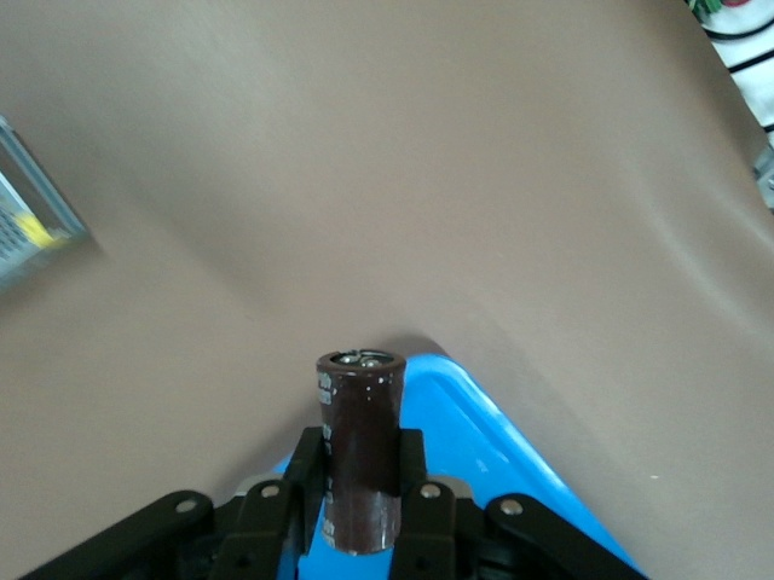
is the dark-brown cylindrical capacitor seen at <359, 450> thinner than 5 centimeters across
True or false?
True.

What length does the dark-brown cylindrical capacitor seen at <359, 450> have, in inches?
2.6 inches.

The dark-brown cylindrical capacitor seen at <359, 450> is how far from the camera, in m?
0.144 meters.

